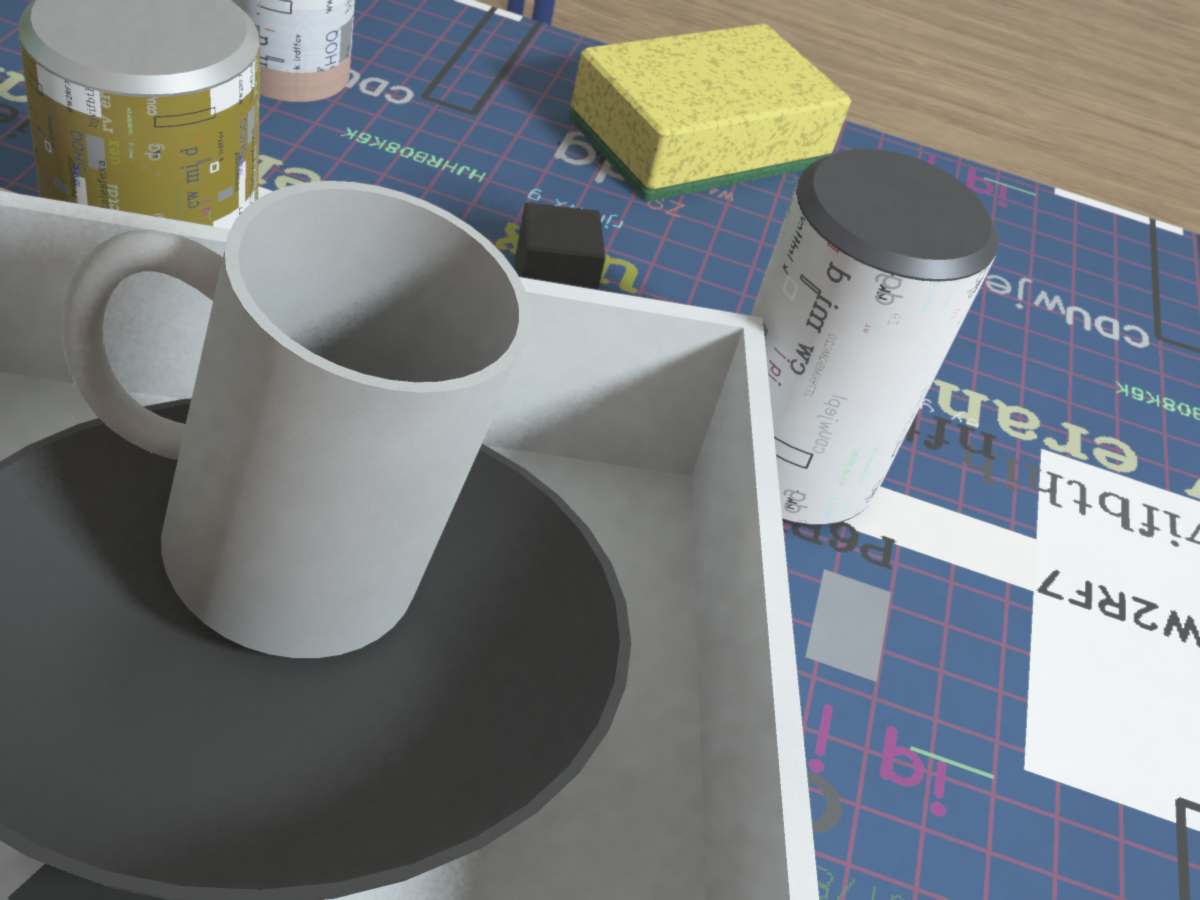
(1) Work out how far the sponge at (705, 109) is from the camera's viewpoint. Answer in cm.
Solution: 59.8
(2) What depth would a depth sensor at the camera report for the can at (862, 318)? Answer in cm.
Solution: 40.9
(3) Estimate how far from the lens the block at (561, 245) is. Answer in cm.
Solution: 51.9
